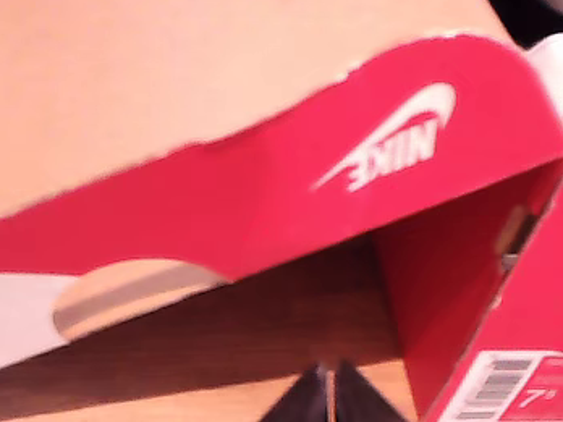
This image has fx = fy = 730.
What distance is the surface at (335, 308) from the camera at? Give it in centimetres. Answer: Measured from the camera, the surface at (335, 308) is 25.7 centimeters away.
Quick one: depth of the surface at (508, 413)? Give it in centimetres. Answer: Relative to the camera, the surface at (508, 413) sits at a depth of 21.6 centimeters.
From the camera, how far is the surface at (342, 346)? Give it in centimetres. Answer: The image puts the surface at (342, 346) at a depth of 24.5 centimeters.
The surface at (172, 401) and the surface at (88, 29): which one is nearer to the camera? Answer: Of the surface at (172, 401) and the surface at (88, 29), the lower depth value goes to the surface at (172, 401).
So how far away from us is the surface at (533, 16) in this picture? Give it in centimetres. Answer: The surface at (533, 16) lies at roughly 28.0 centimeters from the camera.
What is the depth value of the surface at (351, 392)? Give it in centimetres. Answer: The distance from the camera to the surface at (351, 392) comes out to 11.5 centimeters.
Please compute the straight-line distance between the surface at (351, 392) and the surface at (508, 413). Give it in centimetres. Answer: As the crow flies, the surface at (351, 392) to the surface at (508, 413) is 12.0 centimeters.
